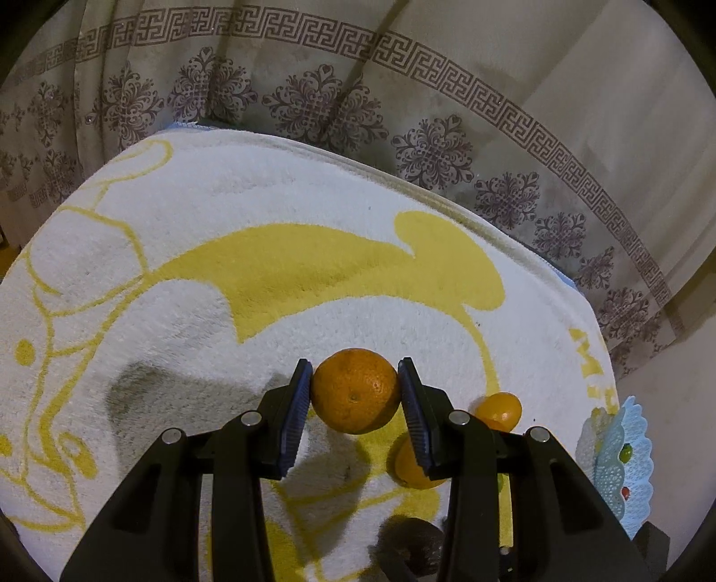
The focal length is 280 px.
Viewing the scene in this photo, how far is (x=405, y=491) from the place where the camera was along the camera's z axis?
0.140m

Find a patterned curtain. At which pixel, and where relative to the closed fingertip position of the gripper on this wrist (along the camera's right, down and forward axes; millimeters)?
[313,90], offset (-56, -314, 167)

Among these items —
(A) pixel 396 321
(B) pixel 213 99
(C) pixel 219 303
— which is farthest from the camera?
(B) pixel 213 99

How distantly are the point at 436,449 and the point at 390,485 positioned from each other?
4.08 inches

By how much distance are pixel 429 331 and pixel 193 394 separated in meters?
0.178

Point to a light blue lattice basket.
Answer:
(620, 466)

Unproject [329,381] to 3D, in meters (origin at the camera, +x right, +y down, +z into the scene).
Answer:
(-0.010, 0.035, 0.106)

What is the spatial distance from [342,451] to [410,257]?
18.2cm

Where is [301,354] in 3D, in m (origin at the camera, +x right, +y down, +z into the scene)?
(-0.033, 0.037, 0.167)

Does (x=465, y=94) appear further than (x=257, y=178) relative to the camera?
Yes

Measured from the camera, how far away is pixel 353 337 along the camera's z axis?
19.0 centimetres

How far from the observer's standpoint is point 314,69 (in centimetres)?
27.2

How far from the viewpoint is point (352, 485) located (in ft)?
0.438

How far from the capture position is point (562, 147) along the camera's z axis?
287 mm

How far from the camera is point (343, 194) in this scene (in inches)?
10.92

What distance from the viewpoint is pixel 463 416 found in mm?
77

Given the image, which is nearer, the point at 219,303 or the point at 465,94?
the point at 219,303

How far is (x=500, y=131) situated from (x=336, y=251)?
31.2 centimetres

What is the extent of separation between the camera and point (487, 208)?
41.3 centimetres
